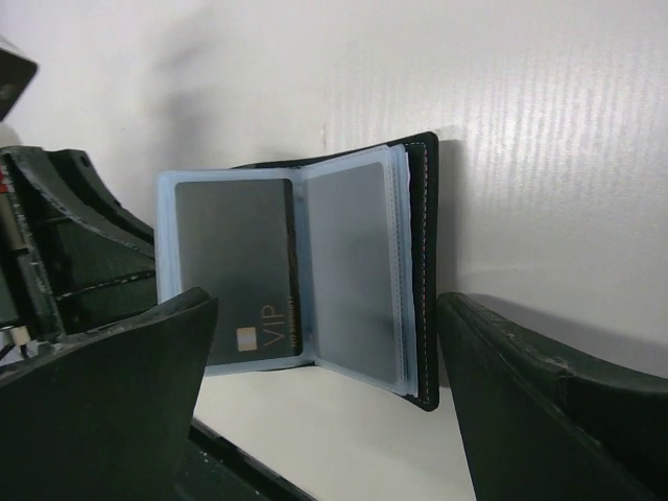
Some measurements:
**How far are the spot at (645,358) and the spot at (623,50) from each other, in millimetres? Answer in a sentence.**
I get 93 millimetres.

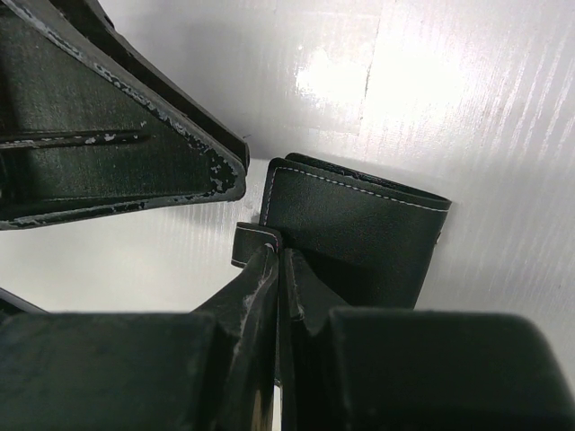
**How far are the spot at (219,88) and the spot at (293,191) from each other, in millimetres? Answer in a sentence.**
I get 69 millimetres.

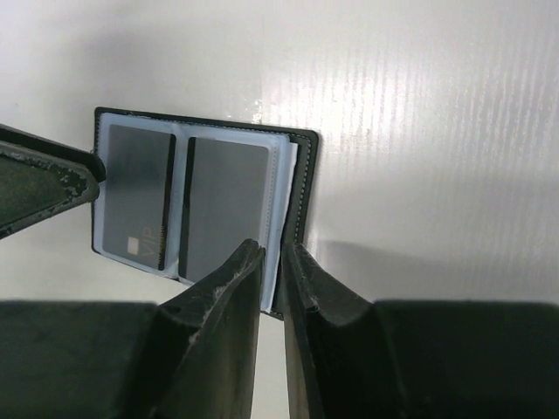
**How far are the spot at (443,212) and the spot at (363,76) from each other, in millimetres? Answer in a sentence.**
I get 74 millimetres.

